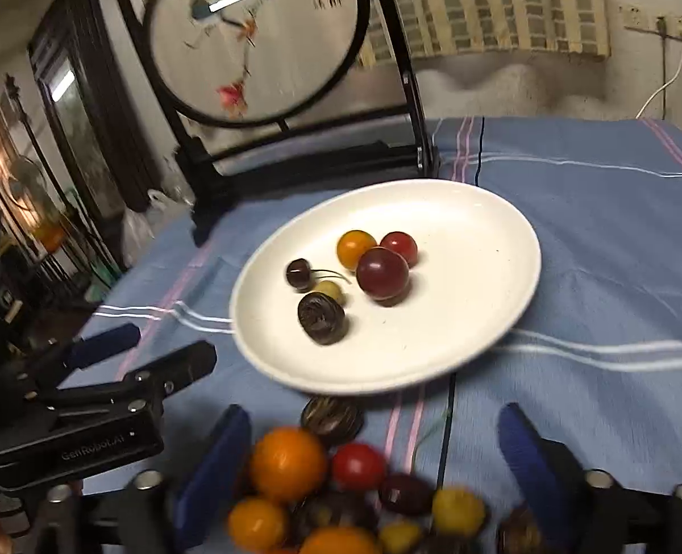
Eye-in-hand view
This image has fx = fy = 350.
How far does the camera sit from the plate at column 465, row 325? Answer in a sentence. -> Seen from the camera, the plate at column 465, row 325 lies at a depth of 9.0 inches.
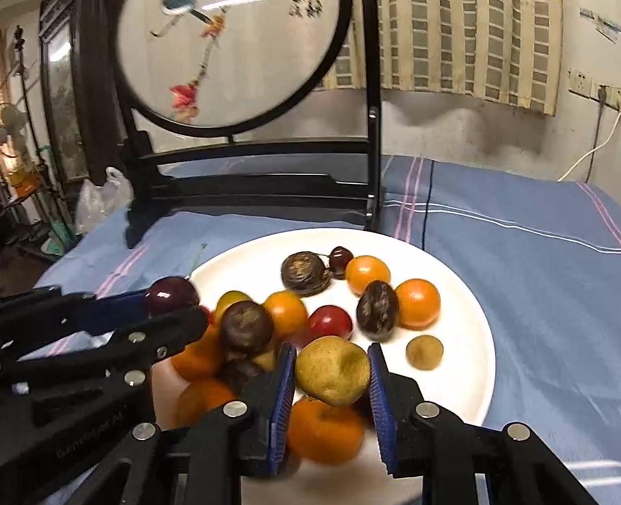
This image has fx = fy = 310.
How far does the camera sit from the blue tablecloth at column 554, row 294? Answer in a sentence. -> Seen from the camera, the blue tablecloth at column 554, row 294 lies at a depth of 9.1 inches.
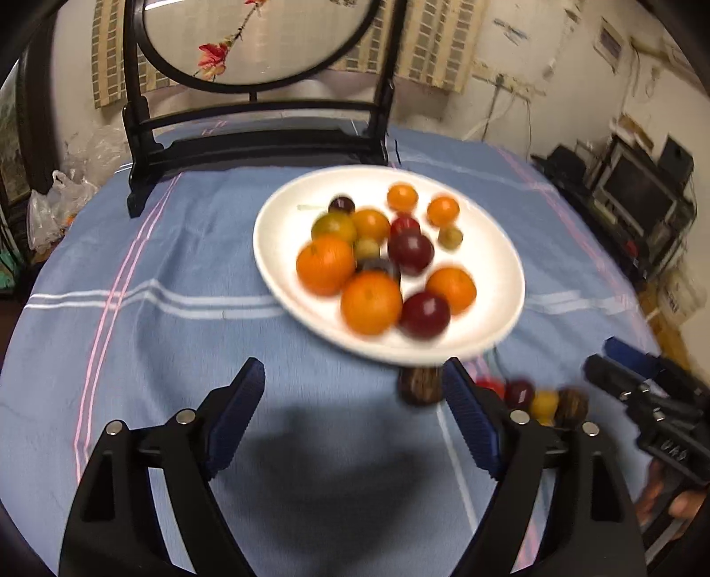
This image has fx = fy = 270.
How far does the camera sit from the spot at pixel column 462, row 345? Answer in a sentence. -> Seen from the camera, the spot at pixel column 462, row 345 lies at a depth of 7.2 inches.
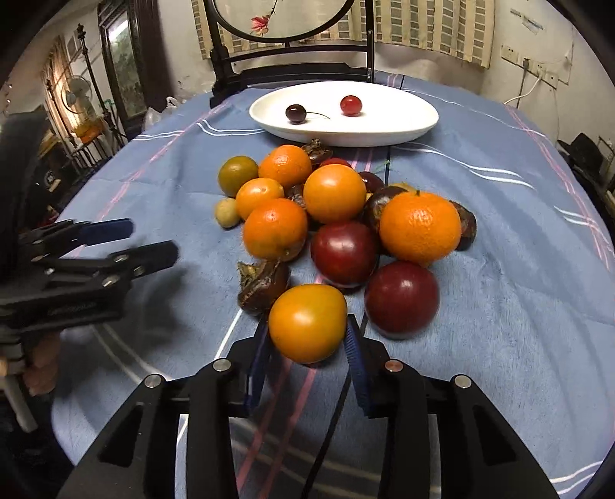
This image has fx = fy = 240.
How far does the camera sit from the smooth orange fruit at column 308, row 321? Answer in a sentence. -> Seen from the camera, the smooth orange fruit at column 308, row 321 lies at a depth of 3.8 inches.
